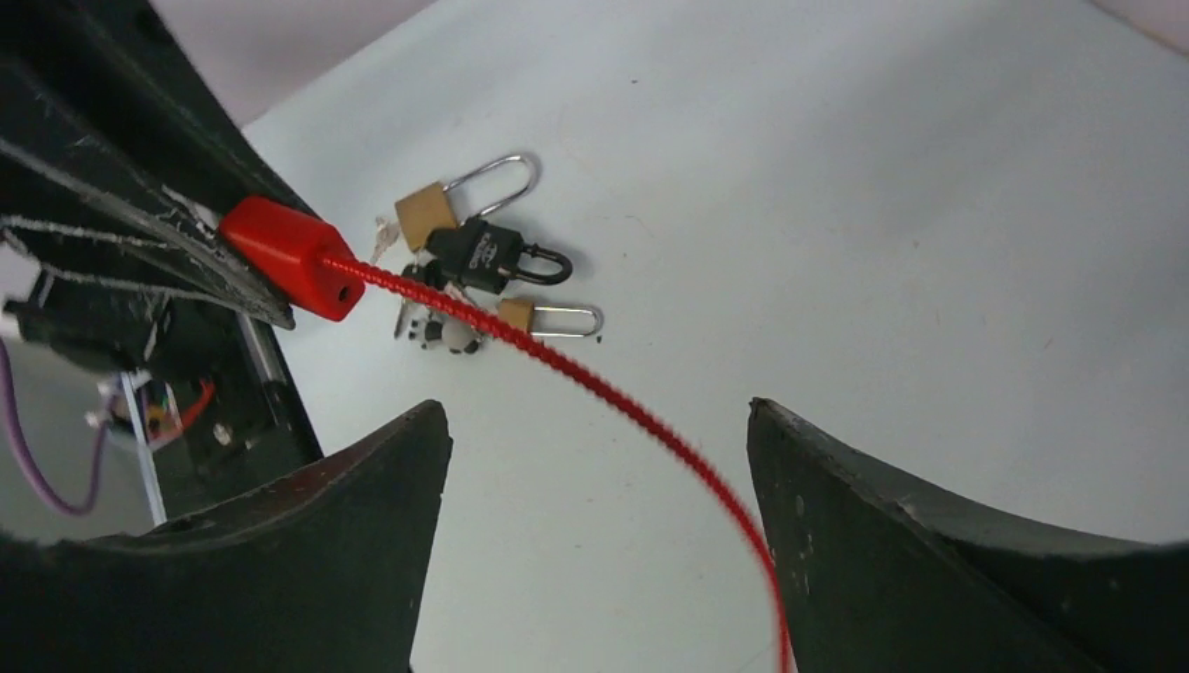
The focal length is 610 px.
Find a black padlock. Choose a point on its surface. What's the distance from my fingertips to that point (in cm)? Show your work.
Where the fingertips would meet: pixel (597, 408), depth ≈ 14.9 cm
Black padlock: pixel (481, 248), depth ≈ 47.8 cm
Forward = object depth - fingertip depth = 47.8 - 14.9 = 32.9 cm
Right of the fingertips ≈ -9.3 cm
Down from the fingertips ≈ -8.8 cm
Distance = sqrt(forward^2 + right^2 + down^2) = sqrt(32.9^2 + (-9.3)^2 + (-8.8)^2) = 35.3 cm
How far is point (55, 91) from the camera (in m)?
0.148
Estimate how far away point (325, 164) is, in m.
0.587
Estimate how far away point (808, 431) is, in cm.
11.7
